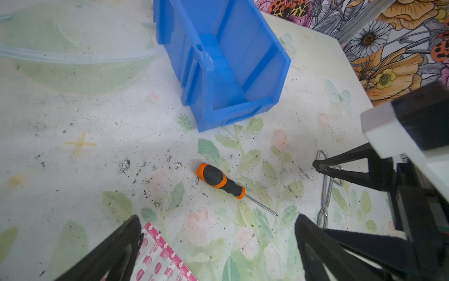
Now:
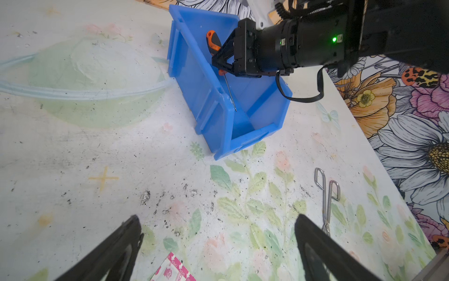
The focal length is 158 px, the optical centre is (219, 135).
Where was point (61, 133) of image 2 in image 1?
[38, 96]
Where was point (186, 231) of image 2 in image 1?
[167, 203]
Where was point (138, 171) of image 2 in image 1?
[118, 140]
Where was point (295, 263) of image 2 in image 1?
[285, 245]
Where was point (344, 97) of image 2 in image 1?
[361, 78]
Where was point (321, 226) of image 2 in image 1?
[319, 210]
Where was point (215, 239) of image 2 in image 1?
[198, 214]
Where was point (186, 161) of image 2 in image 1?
[171, 133]
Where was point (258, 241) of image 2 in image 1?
[245, 219]
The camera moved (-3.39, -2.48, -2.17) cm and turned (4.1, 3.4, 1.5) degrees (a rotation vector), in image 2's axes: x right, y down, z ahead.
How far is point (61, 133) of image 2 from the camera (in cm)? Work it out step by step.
Same point in image 1: (38, 96)
Lens distortion: small
Corrected for the turn = (38, 96) rotated by (-4.1, -3.4, -1.5) degrees = (17, 111)
Disparity in x = 17 - 61 = -44 px
Pixels from centre = 17 - 219 = -202 px
Depth = (focal length · move right - pixels from centre · move ahead) / disparity = (158 · (-3.39) - (-202) · (-2.17)) / (-44) = (-535.62 - 438.34) / (-44) = -973.96 / (-44) = 22.1 cm
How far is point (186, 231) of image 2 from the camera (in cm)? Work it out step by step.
Same point in image 1: (167, 203)
Lens distortion: small, but non-square pixels can throw off triangulation
Depth ≈ 22.3 cm
